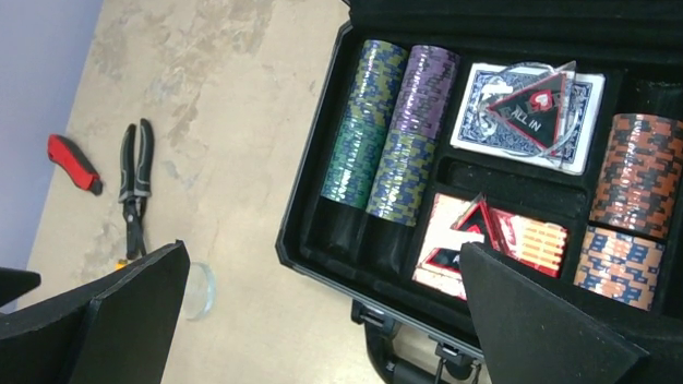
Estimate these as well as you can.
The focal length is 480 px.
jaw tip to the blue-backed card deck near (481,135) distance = 0.226 meters
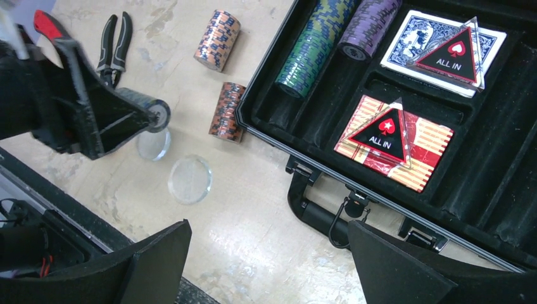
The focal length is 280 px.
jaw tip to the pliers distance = 0.449 meters
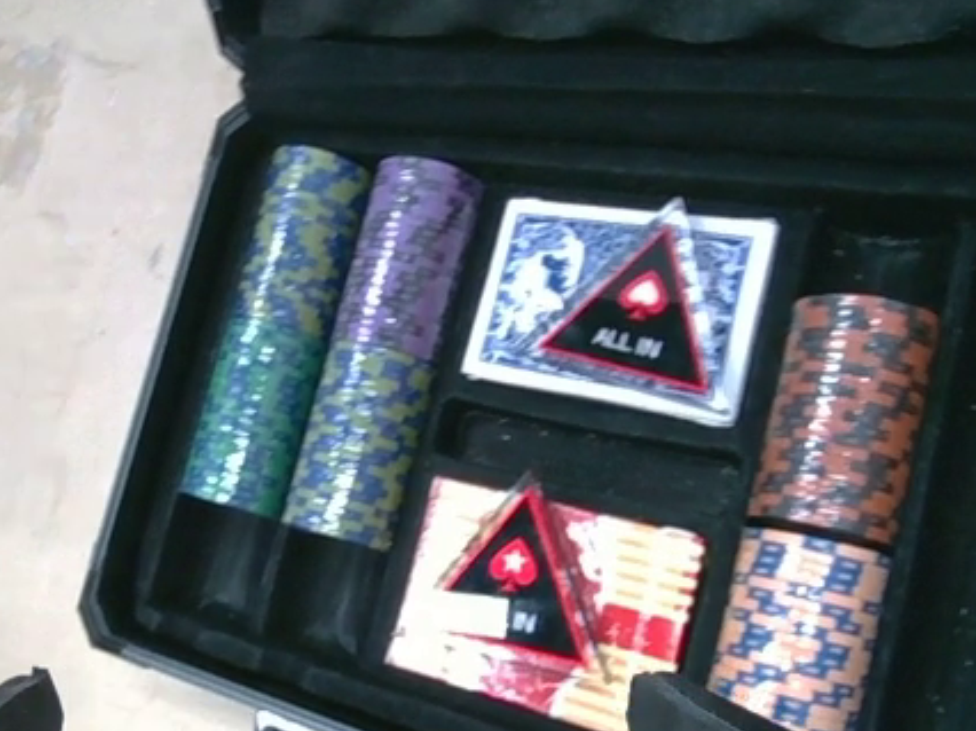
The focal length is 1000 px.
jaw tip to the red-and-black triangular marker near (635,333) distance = 0.204 meters
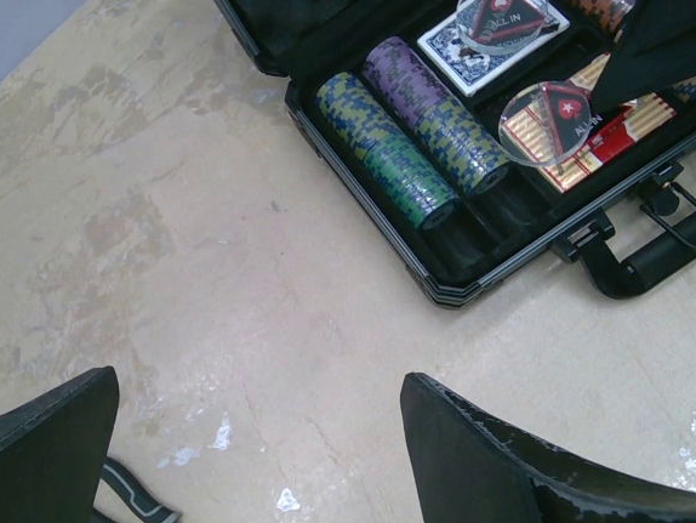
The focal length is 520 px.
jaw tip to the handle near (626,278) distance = 0.307 meters
